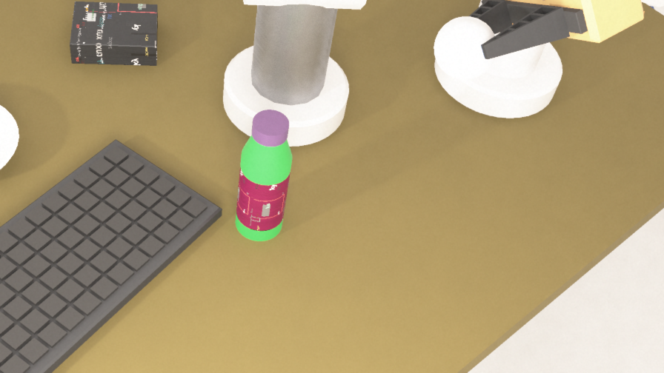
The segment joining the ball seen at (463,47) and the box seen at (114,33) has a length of 0.46 meters.
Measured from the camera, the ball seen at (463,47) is 0.59 meters away.
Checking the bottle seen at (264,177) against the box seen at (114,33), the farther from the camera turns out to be the box.
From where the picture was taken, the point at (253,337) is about 0.74 meters away.
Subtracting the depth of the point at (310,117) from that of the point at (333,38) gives 0.14 meters.
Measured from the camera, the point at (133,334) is 0.73 meters away.
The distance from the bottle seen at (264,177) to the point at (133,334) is 0.17 meters.
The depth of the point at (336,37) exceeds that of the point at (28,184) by 0.20 meters.
